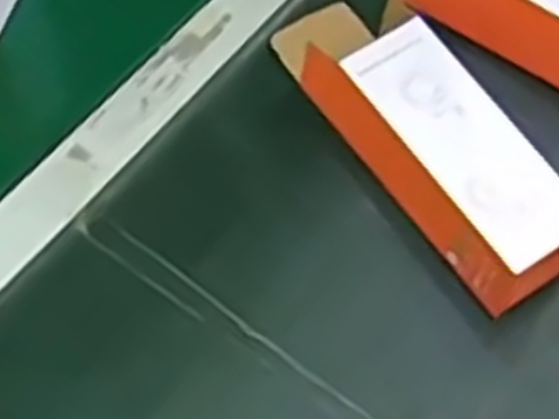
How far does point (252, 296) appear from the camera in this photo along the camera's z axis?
684 mm

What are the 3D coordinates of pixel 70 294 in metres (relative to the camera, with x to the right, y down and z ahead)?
(-0.123, 0.050, 0.693)

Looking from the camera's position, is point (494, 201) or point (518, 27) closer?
point (494, 201)

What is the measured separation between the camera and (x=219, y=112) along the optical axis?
28.87 inches

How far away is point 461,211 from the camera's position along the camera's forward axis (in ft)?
2.104

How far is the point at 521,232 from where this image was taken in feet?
2.065

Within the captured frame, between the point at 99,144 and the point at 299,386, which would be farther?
the point at 99,144

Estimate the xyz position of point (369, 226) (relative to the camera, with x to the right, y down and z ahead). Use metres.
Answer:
(0.055, 0.010, 0.691)

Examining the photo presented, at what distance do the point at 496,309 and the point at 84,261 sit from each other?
0.822ft

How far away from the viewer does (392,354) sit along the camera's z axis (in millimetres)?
664

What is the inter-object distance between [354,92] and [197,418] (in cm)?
21.5

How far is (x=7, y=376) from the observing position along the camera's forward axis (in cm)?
68.5

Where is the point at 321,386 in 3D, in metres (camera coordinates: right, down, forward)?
(0.025, 0.103, 0.660)

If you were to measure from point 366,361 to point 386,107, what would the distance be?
15.1 cm

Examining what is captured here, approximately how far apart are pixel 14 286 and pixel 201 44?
199 mm

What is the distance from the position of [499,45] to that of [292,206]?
179 mm

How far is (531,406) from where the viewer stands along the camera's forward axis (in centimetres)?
65.8

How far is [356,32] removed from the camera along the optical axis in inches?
29.83

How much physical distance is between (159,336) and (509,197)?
22.3 cm

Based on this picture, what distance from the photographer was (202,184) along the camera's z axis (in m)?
0.712
